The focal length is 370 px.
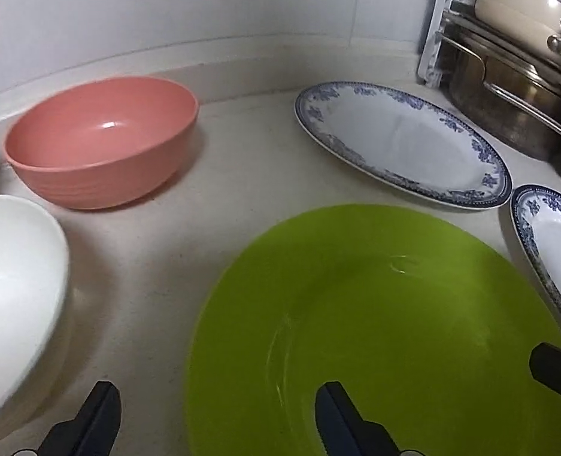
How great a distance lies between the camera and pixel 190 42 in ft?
0.94

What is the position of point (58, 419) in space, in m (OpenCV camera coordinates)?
(-0.089, 0.076, 0.114)

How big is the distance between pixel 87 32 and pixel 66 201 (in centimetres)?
15.4

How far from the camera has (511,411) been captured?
0.14 metres

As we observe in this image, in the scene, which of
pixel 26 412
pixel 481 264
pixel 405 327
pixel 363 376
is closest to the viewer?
pixel 26 412

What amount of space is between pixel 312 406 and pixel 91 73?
0.915 ft

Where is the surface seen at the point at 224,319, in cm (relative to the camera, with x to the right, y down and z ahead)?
(-2.2, 3.7, 14.2)

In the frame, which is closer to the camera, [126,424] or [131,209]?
[126,424]

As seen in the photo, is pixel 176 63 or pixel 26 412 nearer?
pixel 26 412

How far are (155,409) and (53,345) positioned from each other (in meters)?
0.05

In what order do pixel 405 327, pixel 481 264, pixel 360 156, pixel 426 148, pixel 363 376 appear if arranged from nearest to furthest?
pixel 363 376, pixel 405 327, pixel 481 264, pixel 360 156, pixel 426 148

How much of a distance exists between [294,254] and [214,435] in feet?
0.30

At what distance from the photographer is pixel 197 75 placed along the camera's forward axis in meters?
0.30

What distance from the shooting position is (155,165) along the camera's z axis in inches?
7.26

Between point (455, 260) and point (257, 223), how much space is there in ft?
0.39

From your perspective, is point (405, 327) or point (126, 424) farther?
point (405, 327)

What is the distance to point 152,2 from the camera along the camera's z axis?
24.4cm

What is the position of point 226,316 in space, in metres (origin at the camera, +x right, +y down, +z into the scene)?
(-0.021, 0.035, 0.144)

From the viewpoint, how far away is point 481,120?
0.40 metres

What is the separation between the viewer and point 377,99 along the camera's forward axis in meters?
0.37

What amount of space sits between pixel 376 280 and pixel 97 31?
0.869ft

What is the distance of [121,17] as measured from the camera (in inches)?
9.33

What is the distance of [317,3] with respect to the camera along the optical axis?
327mm
